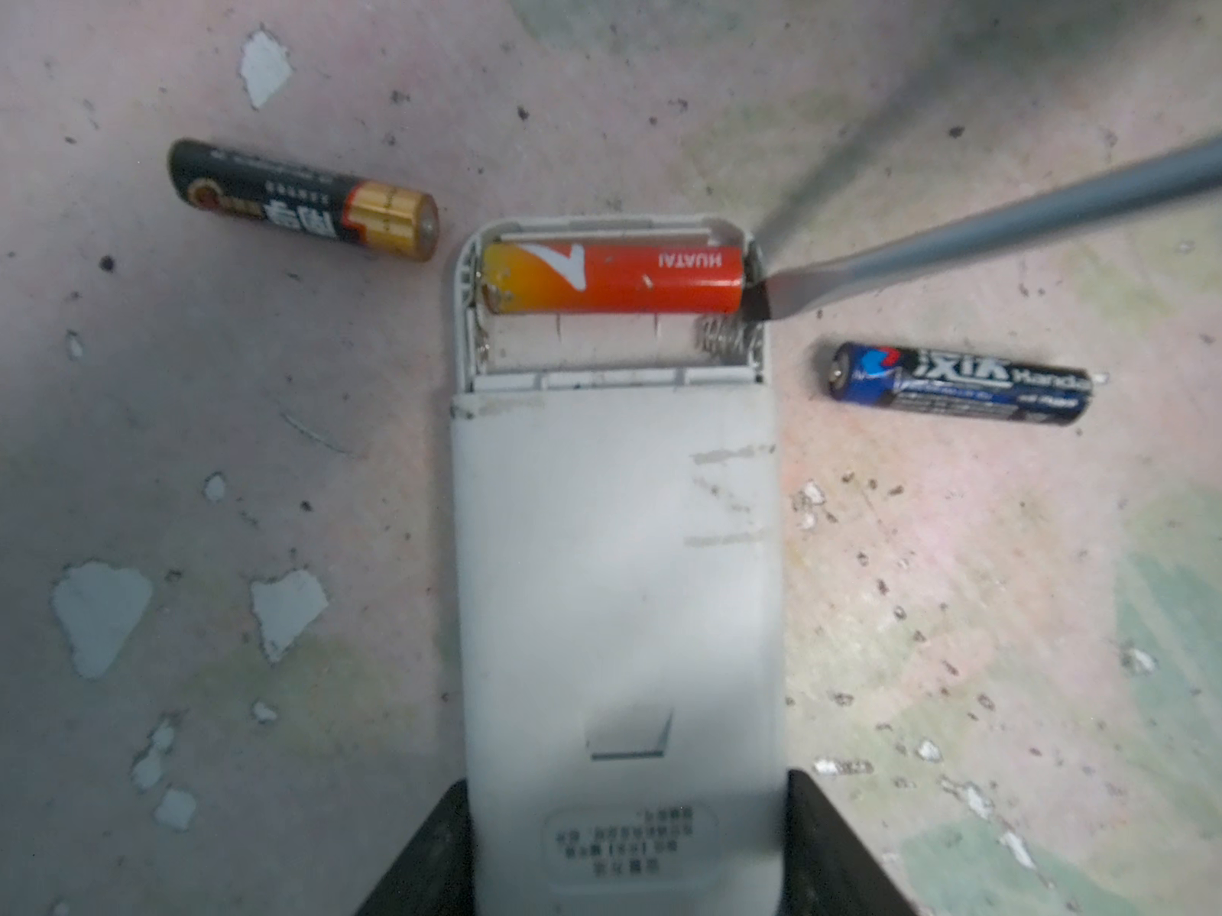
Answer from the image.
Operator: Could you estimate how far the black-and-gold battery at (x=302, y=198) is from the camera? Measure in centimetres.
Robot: Approximately 8.6 cm.
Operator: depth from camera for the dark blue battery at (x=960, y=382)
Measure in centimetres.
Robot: It's about 8.7 cm away.
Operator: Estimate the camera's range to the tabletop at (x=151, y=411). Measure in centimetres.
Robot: About 9.5 cm.
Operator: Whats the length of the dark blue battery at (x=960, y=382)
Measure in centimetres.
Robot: Roughly 4.4 cm at its longest.
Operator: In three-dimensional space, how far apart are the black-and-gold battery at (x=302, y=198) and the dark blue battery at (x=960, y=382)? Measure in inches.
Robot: Around 4.5 in.
